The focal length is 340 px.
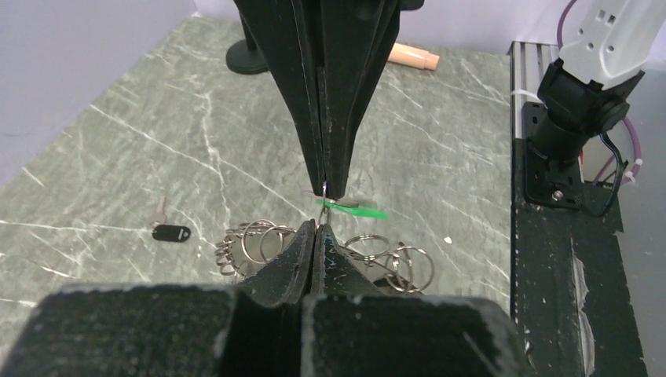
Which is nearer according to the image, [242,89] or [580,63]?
[580,63]

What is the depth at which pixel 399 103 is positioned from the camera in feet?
1.861

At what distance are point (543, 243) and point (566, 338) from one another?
10.9cm

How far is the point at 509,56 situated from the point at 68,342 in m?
0.754

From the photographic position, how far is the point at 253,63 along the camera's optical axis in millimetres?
632

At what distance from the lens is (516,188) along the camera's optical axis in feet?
1.493

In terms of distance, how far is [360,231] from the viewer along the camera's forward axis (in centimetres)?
42.7

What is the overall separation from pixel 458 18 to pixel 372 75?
2.080ft

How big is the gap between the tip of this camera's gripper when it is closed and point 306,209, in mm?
302

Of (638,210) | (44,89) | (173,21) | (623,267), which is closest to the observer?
(623,267)

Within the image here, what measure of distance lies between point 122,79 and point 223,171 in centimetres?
33.6

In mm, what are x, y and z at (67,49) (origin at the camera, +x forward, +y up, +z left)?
(545, 229, 431)

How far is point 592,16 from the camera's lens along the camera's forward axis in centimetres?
32.7

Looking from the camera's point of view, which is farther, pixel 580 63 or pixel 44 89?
pixel 44 89

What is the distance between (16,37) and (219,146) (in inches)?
12.45

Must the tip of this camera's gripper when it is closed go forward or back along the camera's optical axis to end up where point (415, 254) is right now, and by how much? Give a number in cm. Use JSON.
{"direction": "forward", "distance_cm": 25.5}

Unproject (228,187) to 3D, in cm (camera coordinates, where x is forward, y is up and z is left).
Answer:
(47.6, 0.5, 14.6)

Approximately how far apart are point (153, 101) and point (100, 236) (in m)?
0.271

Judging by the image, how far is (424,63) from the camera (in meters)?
0.606

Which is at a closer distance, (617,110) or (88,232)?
(617,110)

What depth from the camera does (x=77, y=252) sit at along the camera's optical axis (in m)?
0.424

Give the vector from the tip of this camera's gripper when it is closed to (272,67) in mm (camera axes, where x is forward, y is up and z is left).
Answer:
(-47, 55, 12)

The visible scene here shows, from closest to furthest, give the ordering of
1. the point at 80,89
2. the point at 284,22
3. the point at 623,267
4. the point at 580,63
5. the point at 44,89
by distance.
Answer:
the point at 284,22, the point at 580,63, the point at 623,267, the point at 44,89, the point at 80,89

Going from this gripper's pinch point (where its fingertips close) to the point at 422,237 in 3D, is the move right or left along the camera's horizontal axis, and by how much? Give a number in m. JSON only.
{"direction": "right", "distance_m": 0.118}

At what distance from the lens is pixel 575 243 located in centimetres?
39.9

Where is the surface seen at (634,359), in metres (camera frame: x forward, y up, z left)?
(0.325, -0.163, -0.292)

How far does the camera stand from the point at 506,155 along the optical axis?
49.1 cm
